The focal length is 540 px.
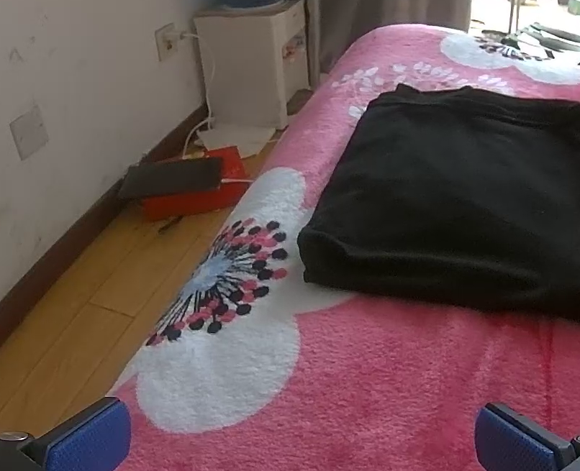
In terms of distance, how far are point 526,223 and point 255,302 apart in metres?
0.192

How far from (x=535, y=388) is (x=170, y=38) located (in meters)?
1.364

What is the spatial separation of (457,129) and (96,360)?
31.62 inches

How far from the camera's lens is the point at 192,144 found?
5.043 feet

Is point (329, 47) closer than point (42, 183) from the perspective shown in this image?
No

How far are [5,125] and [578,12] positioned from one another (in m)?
2.777

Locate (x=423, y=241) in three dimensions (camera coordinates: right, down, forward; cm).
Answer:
(8.8, 0.3, 35.0)

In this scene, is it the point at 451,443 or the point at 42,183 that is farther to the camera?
the point at 42,183

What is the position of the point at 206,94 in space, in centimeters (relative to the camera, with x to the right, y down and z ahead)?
(-25.3, -43.2, 159.9)

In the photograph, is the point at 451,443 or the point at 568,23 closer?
the point at 451,443

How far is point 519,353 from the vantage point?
0.289m

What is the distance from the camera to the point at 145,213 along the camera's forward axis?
4.281 ft

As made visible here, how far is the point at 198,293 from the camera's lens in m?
0.376

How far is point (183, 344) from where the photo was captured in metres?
0.330

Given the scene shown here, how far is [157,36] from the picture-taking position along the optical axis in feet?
4.379

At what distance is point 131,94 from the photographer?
129.4 centimetres

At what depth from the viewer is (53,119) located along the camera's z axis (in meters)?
1.075

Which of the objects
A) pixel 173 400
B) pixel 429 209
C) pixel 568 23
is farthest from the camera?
pixel 568 23

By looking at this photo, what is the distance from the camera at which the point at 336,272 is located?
344 mm

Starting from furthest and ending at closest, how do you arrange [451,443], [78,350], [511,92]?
[78,350] > [511,92] > [451,443]

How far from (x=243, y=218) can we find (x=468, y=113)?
236 millimetres

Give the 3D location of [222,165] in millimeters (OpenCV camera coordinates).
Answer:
(-163, -172, 1297)

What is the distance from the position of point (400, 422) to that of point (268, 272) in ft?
0.480
